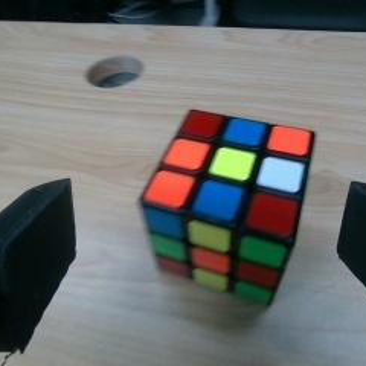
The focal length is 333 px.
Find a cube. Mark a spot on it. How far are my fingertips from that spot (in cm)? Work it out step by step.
Where the fingertips would meet: at (199, 201), depth ~ 11.2 cm
Cube: at (227, 206), depth ~ 11.4 cm
Ahead = object depth - fingertip depth = 11.4 - 11.2 = 0.2 cm
Right of the fingertips ~ 1.0 cm
Down from the fingertips ~ 0.2 cm
Distance = sqrt(ahead**2 + right**2 + down**2) = sqrt(0.2**2 + 1.0**2 + 0.2**2) = 1.0 cm
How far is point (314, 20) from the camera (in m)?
0.723
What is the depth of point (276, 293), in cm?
14.9
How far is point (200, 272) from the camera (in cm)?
14.5
